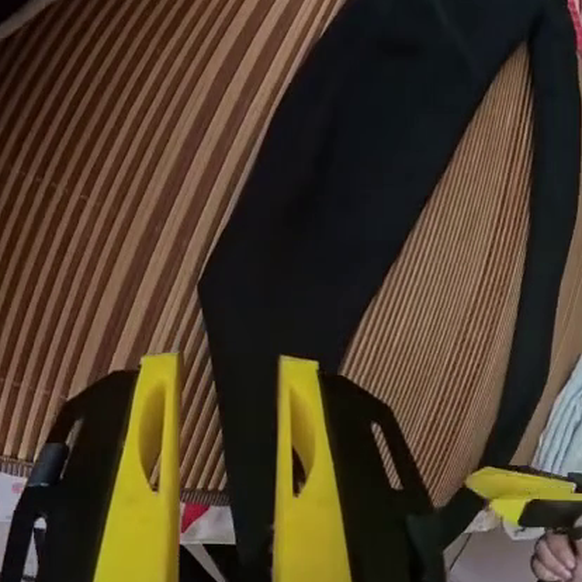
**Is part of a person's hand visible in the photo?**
Yes, at the lower right.

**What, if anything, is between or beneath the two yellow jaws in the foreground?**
The lower part of a black garment lies beneath and between the open jaws.

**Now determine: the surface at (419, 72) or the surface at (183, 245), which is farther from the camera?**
surface at (419, 72)

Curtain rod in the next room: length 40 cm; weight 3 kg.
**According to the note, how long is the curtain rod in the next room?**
40 cm

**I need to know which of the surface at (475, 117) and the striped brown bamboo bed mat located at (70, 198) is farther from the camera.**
surface at (475, 117)

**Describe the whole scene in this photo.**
A black garment that looks like a pair of trousers is spread out on a mat with brown and tan stripes. Yellow and black gripper jaws reach in from the bottom, and another yellow and black tool is at the lower right near a person's hand. Some pale blue fabric is also visible at the right edge.

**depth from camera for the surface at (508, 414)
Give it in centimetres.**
46.9

